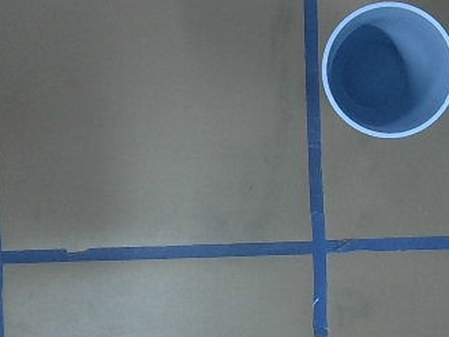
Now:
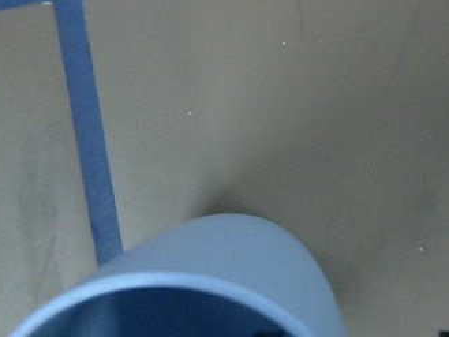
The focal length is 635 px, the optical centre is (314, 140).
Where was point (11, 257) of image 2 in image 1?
[264, 53]
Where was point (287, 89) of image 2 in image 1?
out of view
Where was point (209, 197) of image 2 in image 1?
[363, 33]
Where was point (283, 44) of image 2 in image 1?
out of view
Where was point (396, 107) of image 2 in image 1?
out of view
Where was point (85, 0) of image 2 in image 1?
out of view
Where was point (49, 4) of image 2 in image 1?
out of view
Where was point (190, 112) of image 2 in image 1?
out of view
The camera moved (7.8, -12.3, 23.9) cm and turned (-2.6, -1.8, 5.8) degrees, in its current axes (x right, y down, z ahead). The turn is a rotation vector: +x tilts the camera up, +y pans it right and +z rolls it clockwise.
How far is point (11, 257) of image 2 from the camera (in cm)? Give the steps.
Match in image 1: (264, 53)
Lens distortion: small
Corrected for the turn = (264, 53) rotated by (2.6, 1.8, -5.8) degrees = (274, 28)
Shift in x = 274 − 11 = 263 px
Pixels from centre = 274 − 314 = -40 px
Depth = (focal length × move right − pixels from centre × move ahead) ÷ shift = (635 × 7.8 − (-40) × 23.9) ÷ 263 = (4953 − (-956)) ÷ 263 = 5909 ÷ 263 = 22.5 cm
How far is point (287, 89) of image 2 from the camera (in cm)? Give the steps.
Match in image 1: out of view, so can't triangulate
Estimated depth ≈ 21.6 cm
